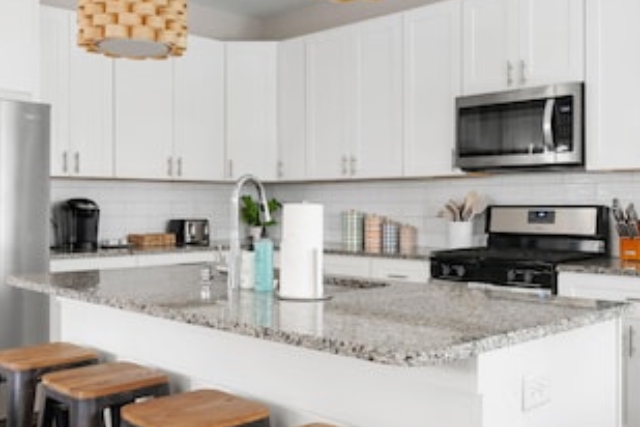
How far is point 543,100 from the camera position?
3.91 metres

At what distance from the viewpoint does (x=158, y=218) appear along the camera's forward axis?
555 cm

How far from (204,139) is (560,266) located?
2756mm

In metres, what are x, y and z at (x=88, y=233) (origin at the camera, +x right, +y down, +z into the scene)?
(-1.48, 0.13, 4.85)

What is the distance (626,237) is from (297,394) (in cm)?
229

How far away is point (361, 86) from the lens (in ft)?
16.1

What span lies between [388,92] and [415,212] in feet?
2.78

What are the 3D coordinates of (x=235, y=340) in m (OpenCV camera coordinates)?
(-0.26, 0.39, 2.33)

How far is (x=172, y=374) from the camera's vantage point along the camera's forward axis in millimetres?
2585

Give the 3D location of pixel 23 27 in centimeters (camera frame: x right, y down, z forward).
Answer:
(-165, -104, 422)

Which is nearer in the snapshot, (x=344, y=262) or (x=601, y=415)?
(x=601, y=415)

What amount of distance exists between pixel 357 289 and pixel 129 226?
127 inches

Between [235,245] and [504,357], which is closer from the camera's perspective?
[504,357]

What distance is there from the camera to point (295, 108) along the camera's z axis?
5375mm

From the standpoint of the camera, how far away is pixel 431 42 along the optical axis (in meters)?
4.48

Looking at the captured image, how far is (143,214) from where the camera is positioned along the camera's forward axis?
547 centimetres

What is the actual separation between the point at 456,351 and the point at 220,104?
4.14 metres

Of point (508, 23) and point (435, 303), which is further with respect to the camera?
point (508, 23)

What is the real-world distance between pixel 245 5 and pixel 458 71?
2.12 m

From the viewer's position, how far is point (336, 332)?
1.68 m

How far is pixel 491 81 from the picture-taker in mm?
4179

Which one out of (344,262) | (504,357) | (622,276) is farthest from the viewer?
(344,262)

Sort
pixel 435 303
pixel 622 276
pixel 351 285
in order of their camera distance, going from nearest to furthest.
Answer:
pixel 435 303 → pixel 351 285 → pixel 622 276
